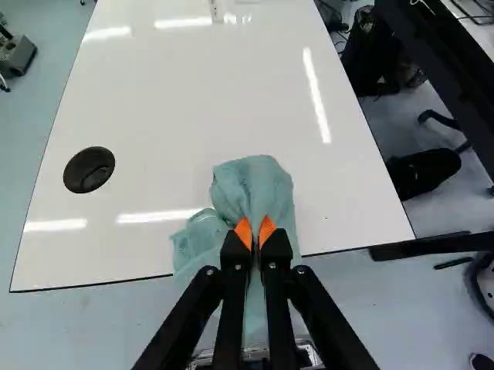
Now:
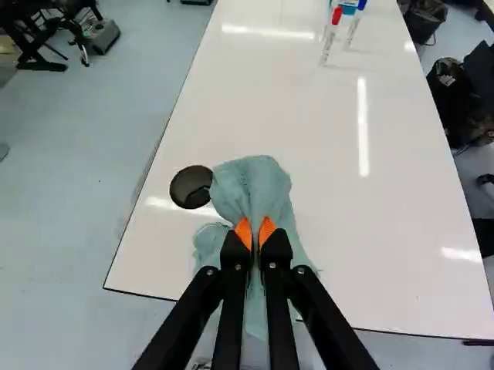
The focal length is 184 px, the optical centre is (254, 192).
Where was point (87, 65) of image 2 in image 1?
[7, 90]
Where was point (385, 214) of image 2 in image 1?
[288, 149]
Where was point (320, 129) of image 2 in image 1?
[219, 84]
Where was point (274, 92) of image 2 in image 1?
[168, 58]
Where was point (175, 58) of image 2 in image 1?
hidden
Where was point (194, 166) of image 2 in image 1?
[87, 149]
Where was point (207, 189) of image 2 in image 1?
[104, 168]
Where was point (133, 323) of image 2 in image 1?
[119, 339]
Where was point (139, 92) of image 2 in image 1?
hidden
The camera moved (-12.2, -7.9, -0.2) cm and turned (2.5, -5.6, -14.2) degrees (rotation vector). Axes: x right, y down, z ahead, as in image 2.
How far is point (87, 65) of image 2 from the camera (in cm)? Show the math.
Match in image 1: (7, 90)
Lens distortion: too large to triangulate
Depth by eye: about 167.7 cm
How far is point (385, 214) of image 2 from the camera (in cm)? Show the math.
Match in image 1: (288, 149)
Lens distortion: small
Without the rotation = (288, 149) rotated by (-2.5, 5.6, 14.2) degrees = (315, 168)
Disparity in x = 315 - 385 = -70 px
Pixels from centre = 315 - 254 = 61 px
Depth = (focal length * move right - pixels from centre * move ahead) / disparity = (184 * (-12.2) - 61 * (-0.2)) / (-70) = (-2244.8 - (-12.2)) / (-70) = -2232.6 / (-70) = 31.9 cm
